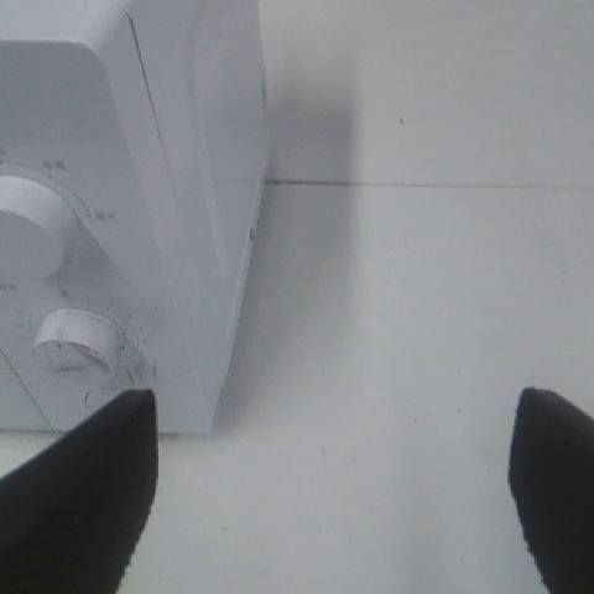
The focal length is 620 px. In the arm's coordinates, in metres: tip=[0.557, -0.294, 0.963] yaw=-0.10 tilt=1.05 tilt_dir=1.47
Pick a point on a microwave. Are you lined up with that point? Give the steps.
Microwave: pixel (104, 129)
Where the gripper would land if lowered straight down: below the image
Error right in the image ≈ -0.077 m
Error up in the image ≈ 0.121 m
Image right, in the arm's axes = (cos(yaw), sin(yaw)) = (cos(-0.10), sin(-0.10)) = (0.995, -0.100)
Image up, in the arm's axes = (-sin(yaw), cos(yaw)) = (0.100, 0.995)
Move = error right * image right + error up * image up = -0.077 * (0.995, -0.100) + 0.121 * (0.100, 0.995) = (-0.065, 0.128) m
Target = tip + move = (0.557, -0.294) + (-0.065, 0.128) = (0.492, -0.166) m
Distance to move = sqrt((-0.065)^2 + 0.128^2) = 0.144 m
Lined up (within 0.02 m)? 0.144 >= 0.02, so no
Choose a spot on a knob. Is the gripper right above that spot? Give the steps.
Knob: pixel (16, 225)
Where the gripper would land if lowered straight down: below the image
Error right in the image ≈ -0.112 m
Error up in the image ≈ 0.102 m
Image right, in the arm's axes = (cos(yaw), sin(yaw)) = (cos(-0.10), sin(-0.10)) = (0.995, -0.100)
Image up, in the arm's axes = (-sin(yaw), cos(yaw)) = (0.100, 0.995)
Move = error right * image right + error up * image up = -0.112 * (0.995, -0.100) + 0.102 * (0.100, 0.995) = (-0.101, 0.113) m
Target = tip + move = (0.557, -0.294) + (-0.101, 0.113) = (0.456, -0.181) m
Distance to move = sqrt((-0.101)^2 + 0.113^2) = 0.152 m
Lined up (within 0.02 m)? 0.152 >= 0.02, so no
